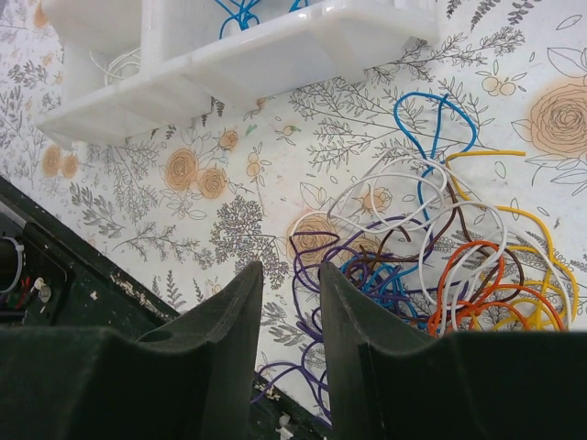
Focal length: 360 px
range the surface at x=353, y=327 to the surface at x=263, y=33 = 0.18 meters
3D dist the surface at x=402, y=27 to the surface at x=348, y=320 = 0.18 meters
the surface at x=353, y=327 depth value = 0.08 meters
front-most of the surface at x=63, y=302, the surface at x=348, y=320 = The surface at x=348, y=320
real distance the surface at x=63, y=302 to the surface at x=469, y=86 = 0.44 meters
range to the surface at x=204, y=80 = 0.25 meters
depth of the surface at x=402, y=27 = 0.20 meters
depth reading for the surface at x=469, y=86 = 0.22 meters
